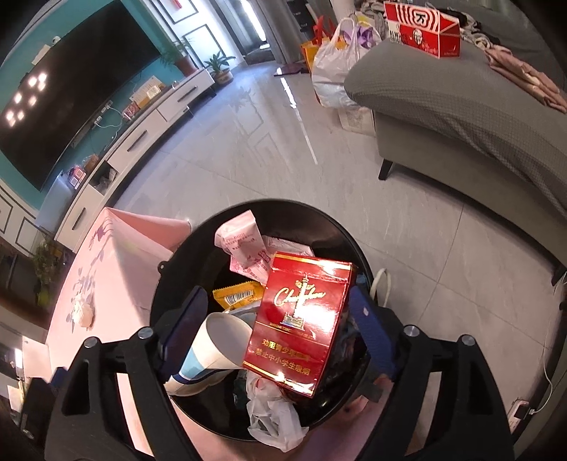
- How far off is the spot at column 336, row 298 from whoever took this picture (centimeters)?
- 12.4 centimeters
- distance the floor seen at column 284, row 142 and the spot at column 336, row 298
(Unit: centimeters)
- 94.2 centimeters
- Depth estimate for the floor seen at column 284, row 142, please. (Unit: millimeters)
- 951 millimeters
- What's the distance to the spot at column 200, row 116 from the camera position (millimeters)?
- 1600 millimeters
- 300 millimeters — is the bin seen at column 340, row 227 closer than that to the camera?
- Yes
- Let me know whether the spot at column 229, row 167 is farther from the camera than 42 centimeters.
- Yes
